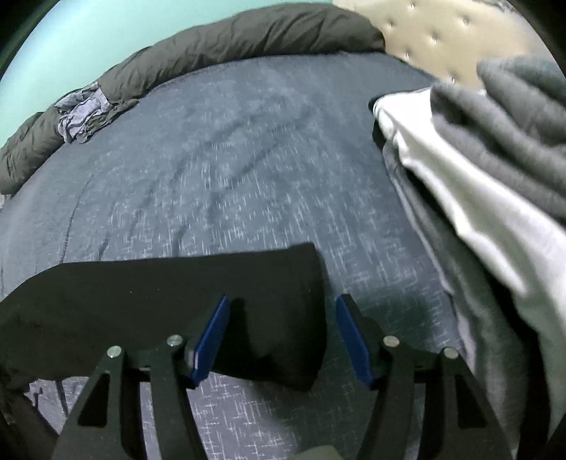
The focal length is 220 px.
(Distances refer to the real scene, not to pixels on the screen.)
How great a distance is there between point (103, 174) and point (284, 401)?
0.427 metres

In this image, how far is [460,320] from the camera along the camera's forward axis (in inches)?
4.92

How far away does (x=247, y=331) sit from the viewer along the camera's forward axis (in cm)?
13.1

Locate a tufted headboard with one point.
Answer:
[424,32]

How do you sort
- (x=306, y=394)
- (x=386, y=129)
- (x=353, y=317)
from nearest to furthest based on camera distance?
(x=353, y=317), (x=306, y=394), (x=386, y=129)

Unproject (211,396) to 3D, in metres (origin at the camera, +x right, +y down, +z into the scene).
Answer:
(-0.055, 0.117, 0.128)

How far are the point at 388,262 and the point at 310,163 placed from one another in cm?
14.1

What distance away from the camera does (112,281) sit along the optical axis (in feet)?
0.506

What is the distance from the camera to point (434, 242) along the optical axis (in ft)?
0.494

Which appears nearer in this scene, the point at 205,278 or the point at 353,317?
the point at 353,317

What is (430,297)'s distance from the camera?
0.147 m

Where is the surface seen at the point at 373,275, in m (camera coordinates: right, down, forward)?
(0.074, 0.027, 0.166)

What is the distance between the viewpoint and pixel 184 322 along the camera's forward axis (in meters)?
0.136

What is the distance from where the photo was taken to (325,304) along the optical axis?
15.9 cm

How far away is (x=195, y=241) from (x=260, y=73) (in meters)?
0.483

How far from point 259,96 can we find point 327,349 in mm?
422

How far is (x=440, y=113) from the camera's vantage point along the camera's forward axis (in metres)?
0.093

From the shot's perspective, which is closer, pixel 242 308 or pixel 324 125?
pixel 242 308
